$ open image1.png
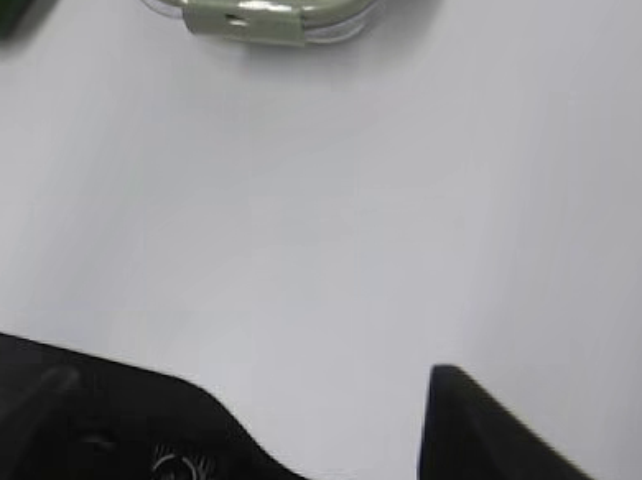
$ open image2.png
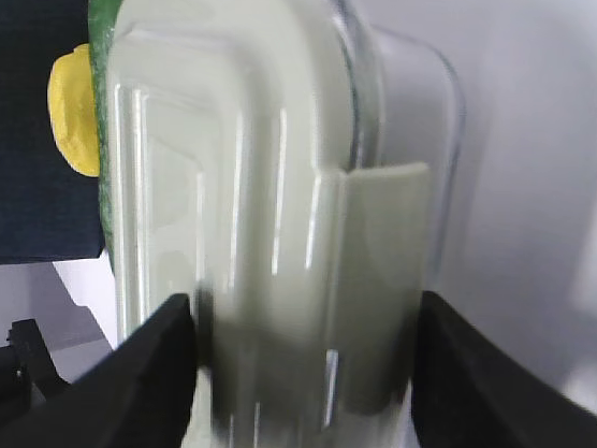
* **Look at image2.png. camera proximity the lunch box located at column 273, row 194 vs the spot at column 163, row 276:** The lunch box located at column 273, row 194
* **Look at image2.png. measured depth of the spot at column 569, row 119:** 10.3 centimeters
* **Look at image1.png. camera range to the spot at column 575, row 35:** 32.8 centimeters
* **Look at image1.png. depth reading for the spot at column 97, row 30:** 35.9 centimeters
